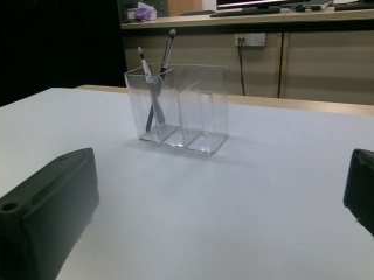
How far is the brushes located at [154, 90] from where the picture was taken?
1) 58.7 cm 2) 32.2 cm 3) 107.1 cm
2)
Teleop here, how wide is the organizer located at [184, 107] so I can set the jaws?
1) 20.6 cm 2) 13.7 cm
2)
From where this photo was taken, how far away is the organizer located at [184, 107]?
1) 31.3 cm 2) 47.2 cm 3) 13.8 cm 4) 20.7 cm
1)
